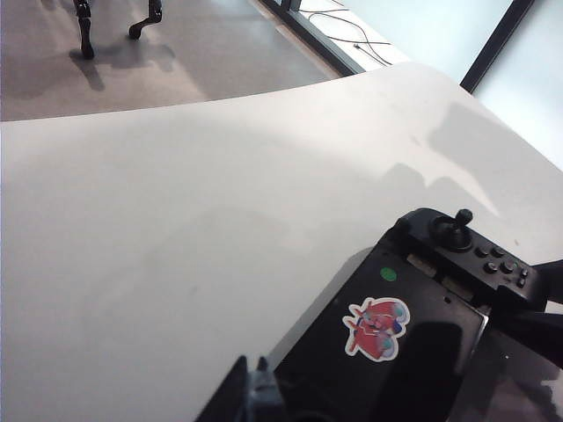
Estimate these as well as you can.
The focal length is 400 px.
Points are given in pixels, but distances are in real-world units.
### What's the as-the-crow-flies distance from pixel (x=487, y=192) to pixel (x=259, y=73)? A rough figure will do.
59 in.

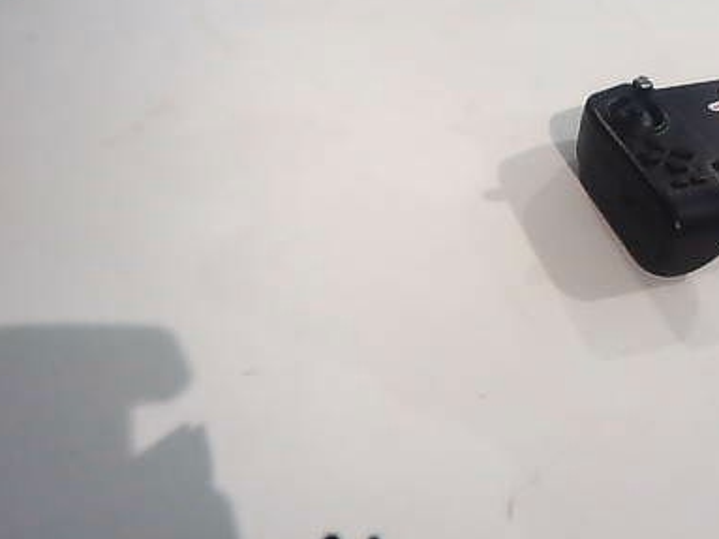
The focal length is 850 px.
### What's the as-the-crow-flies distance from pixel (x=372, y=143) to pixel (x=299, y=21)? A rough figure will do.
5 in.

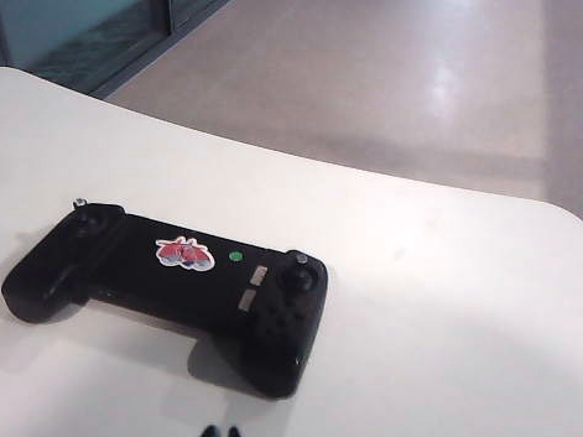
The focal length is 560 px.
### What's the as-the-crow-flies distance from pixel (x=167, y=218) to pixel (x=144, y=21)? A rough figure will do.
78 in.

